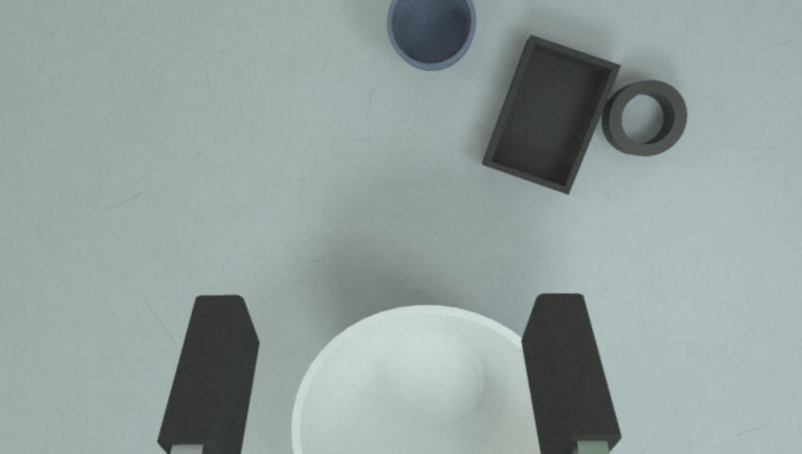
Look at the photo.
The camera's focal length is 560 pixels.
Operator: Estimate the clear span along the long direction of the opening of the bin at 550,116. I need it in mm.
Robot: 76 mm
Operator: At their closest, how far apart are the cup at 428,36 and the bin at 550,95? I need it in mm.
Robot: 33 mm
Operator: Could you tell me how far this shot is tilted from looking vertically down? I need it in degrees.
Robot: 11°
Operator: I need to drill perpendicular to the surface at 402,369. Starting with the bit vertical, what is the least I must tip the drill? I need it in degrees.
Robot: 0°
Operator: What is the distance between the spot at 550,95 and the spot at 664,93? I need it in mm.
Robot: 68 mm
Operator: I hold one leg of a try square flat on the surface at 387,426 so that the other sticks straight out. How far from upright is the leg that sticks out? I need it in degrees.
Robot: 60°
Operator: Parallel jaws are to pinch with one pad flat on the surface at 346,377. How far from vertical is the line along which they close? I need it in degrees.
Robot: 63°
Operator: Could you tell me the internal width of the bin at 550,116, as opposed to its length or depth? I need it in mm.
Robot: 50 mm
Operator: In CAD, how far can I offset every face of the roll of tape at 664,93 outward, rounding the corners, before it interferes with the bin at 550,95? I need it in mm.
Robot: 5 mm
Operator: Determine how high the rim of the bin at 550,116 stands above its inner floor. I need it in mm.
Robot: 19 mm
